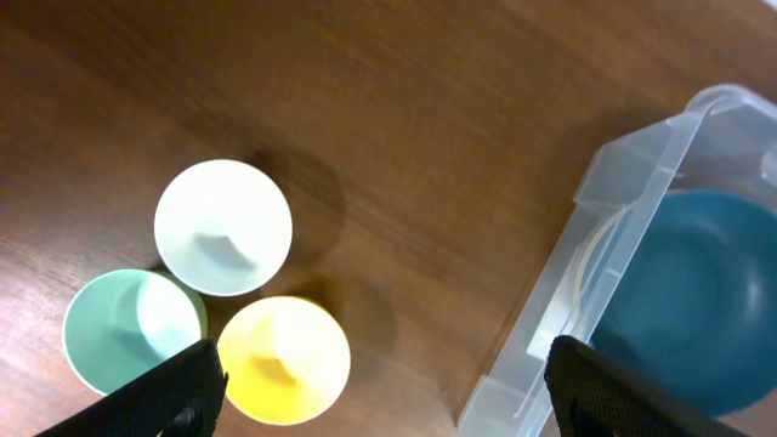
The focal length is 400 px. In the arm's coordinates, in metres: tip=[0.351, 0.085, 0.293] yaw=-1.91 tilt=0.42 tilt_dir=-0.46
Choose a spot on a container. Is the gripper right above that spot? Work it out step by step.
Container: pixel (708, 149)
Going straight down, the gripper lands at: (372, 242)
Offset right in the picture ≈ 0.287 m
Offset up in the picture ≈ 0.089 m
Picture right, in the arm's axes = (cos(yaw), sin(yaw)) = (cos(-1.91), sin(-1.91)) = (-0.333, -0.943)
Picture up, in the arm's axes = (-sin(yaw), cos(yaw)) = (0.943, -0.333)
Move = offset right * picture right + offset up * picture up = 0.287 * (-0.333, -0.943) + 0.089 * (0.943, -0.333) = (-0.012, -0.300) m
Goal = tip + move = (0.351, 0.085) + (-0.012, -0.300) = (0.339, -0.215) m
Distance to move = sqrt((-0.012)^2 + (-0.300)^2) = 0.300 m
Lined up (within 0.02 m)? 0.300 >= 0.02, so no
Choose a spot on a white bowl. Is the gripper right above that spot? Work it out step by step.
White bowl: pixel (222, 220)
Going straight down, the gripper lands at: (372, 242)
Offset right in the picture ≈ -0.148 m
Offset up in the picture ≈ 0.021 m
Picture right, in the arm's axes = (cos(yaw), sin(yaw)) = (cos(-1.91), sin(-1.91)) = (-0.333, -0.943)
Picture up, in the arm's axes = (-sin(yaw), cos(yaw)) = (0.943, -0.333)
Move = offset right * picture right + offset up * picture up = -0.148 * (-0.333, -0.943) + 0.021 * (0.943, -0.333) = (0.069, 0.133) m
Goal = tip + move = (0.351, 0.085) + (0.069, 0.133) = (0.420, 0.218) m
Distance to move = sqrt(0.069^2 + 0.133^2) = 0.150 m
Lined up (within 0.02 m)? 0.150 >= 0.02, so no
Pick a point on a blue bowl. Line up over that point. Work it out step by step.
Blue bowl: pixel (686, 329)
Going straight down, the gripper lands at: (372, 242)
Offset right in the picture ≈ 0.320 m
Offset up in the picture ≈ -0.084 m
Picture right, in the arm's axes = (cos(yaw), sin(yaw)) = (cos(-1.91), sin(-1.91)) = (-0.333, -0.943)
Picture up, in the arm's axes = (-sin(yaw), cos(yaw)) = (0.943, -0.333)
Move = offset right * picture right + offset up * picture up = 0.320 * (-0.333, -0.943) + (-0.084) * (0.943, -0.333) = (-0.186, -0.274) m
Goal = tip + move = (0.351, 0.085) + (-0.186, -0.274) = (0.165, -0.189) m
Distance to move = sqrt((-0.186)^2 + (-0.274)^2) = 0.331 m
Lined up before the move (within 0.02 m)? 0.331 >= 0.02, so no
